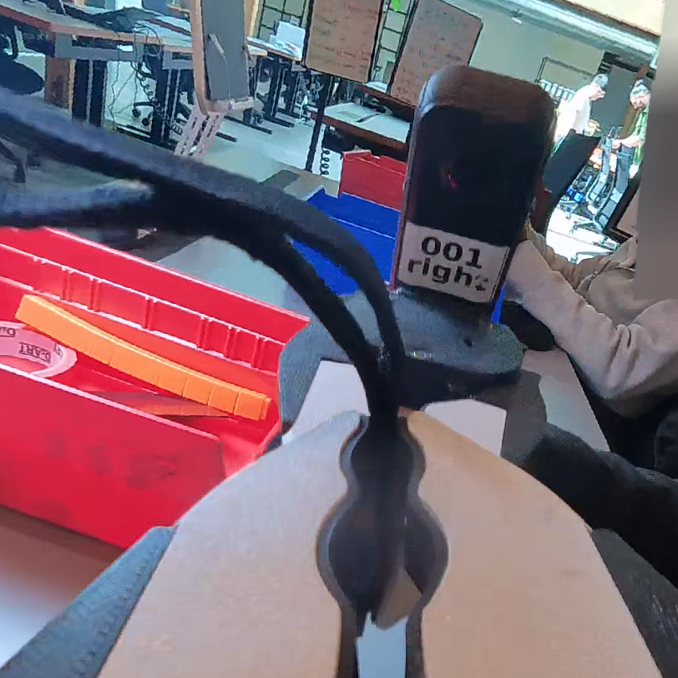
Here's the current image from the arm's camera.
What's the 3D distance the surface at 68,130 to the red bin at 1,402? 0.313 m
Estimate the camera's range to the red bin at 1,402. 0.365 m
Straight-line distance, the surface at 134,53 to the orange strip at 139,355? 3.721 m
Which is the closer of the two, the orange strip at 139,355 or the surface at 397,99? the orange strip at 139,355
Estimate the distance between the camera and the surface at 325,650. 0.071 m
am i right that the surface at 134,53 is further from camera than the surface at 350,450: yes
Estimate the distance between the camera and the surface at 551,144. 0.226 m
